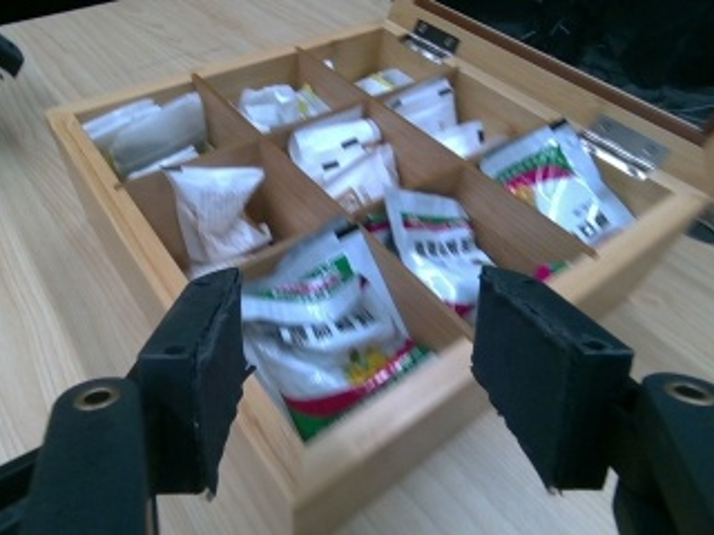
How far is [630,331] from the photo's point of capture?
27.2 cm

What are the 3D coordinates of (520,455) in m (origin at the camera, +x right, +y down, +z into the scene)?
(0.072, 0.083, 0.219)

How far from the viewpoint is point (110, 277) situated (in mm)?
259

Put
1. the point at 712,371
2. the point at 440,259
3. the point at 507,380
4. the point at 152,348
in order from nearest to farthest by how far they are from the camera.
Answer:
the point at 152,348, the point at 507,380, the point at 440,259, the point at 712,371

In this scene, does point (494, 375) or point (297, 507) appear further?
point (297, 507)

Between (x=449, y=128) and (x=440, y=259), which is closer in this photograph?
(x=440, y=259)

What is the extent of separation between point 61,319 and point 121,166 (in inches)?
3.40

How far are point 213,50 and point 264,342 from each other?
372mm

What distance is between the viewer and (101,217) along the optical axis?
0.210 m

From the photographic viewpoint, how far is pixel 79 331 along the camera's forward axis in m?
0.235

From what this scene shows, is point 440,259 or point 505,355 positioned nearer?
point 505,355

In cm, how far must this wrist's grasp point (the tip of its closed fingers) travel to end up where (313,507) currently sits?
6.8

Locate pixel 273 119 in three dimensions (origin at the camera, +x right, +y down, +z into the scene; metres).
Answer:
(-0.048, -0.084, 0.271)

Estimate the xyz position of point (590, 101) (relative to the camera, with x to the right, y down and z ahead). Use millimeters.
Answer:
(121, -87, 262)

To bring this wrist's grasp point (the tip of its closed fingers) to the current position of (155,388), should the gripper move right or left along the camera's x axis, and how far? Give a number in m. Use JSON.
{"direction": "left", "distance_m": 0.028}

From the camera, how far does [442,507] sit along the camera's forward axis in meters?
0.200

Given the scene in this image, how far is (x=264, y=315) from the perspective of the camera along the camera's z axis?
165 mm

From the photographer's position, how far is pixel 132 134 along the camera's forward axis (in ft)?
0.789

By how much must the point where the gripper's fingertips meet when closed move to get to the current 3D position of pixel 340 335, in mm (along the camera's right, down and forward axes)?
(-6, 18, 61)

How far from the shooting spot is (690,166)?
0.777ft

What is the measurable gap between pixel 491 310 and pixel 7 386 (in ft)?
0.744

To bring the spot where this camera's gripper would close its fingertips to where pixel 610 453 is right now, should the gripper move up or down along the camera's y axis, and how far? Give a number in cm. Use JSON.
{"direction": "down", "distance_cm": 2.1}

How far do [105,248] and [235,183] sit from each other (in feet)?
0.331

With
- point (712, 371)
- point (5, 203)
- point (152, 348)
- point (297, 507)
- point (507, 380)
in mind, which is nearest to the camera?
point (152, 348)

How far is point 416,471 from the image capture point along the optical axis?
20.9cm

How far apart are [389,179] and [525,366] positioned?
0.185 metres

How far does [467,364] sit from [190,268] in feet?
0.494
